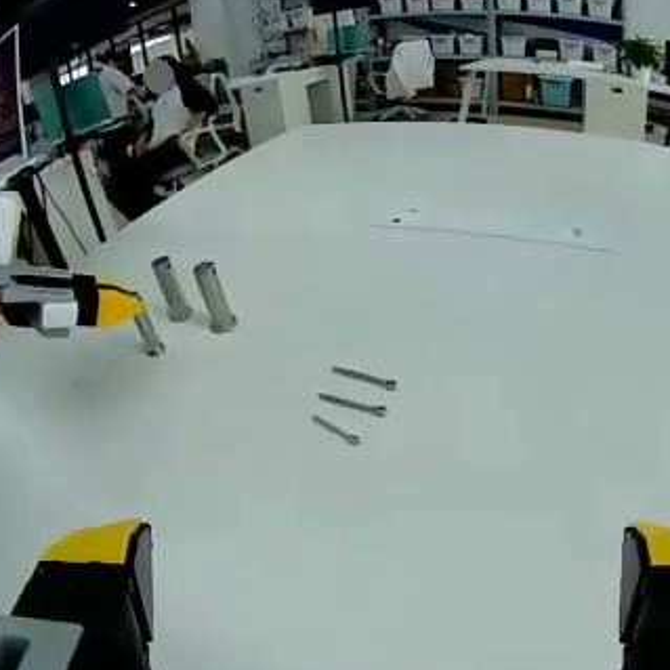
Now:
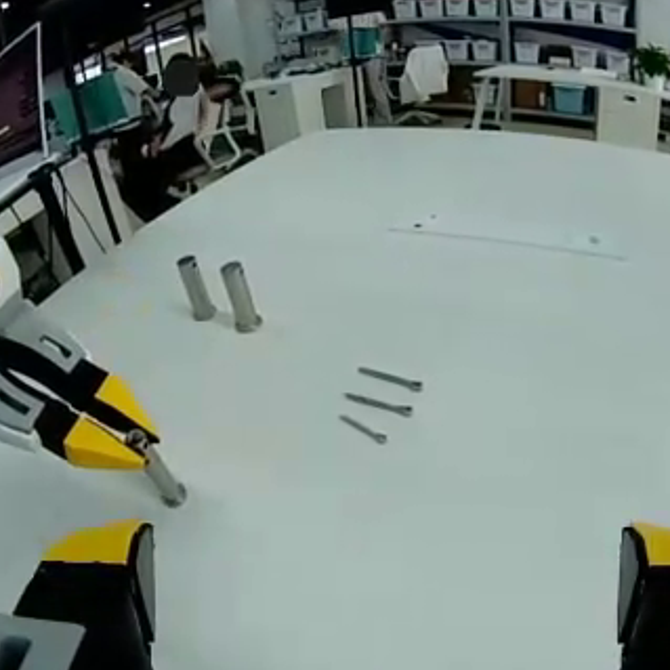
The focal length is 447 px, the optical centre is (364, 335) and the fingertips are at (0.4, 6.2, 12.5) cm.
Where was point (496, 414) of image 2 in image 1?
[475, 413]
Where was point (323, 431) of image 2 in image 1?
[298, 434]
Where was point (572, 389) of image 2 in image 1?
[554, 385]
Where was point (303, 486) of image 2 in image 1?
[278, 489]
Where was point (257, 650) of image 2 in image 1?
[240, 654]
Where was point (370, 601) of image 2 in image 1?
[348, 607]
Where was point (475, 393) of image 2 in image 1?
[453, 391]
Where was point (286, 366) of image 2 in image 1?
[261, 367]
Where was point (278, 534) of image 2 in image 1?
[255, 538]
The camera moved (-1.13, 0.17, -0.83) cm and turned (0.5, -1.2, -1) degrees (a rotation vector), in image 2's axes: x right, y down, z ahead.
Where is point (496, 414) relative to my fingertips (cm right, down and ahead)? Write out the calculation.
In image 1: (475, 413)
Lens distortion: too large to triangulate
Depth by eye ≈ 29.4 cm
Right of the camera ≈ 9.0 cm
Down from the camera ≈ 5.4 cm
From the fingertips = (right, down, depth) - fingertips = (9.0, 5.4, 29.4) - (0.4, 6.2, 12.5) = (8.6, -0.8, 16.9) cm
Is that point where the fingertips would close? no
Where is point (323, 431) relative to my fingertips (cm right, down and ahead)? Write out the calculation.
In image 1: (298, 434)
Lens distortion: too large to triangulate
Depth by eye ≈ 30.1 cm
Right of the camera ≈ -2.9 cm
Down from the camera ≈ 6.6 cm
From the fingertips = (right, down, depth) - fingertips = (-2.9, 6.6, 30.1) - (0.4, 6.2, 12.5) = (-3.3, 0.4, 17.6) cm
Is that point where the fingertips would close? no
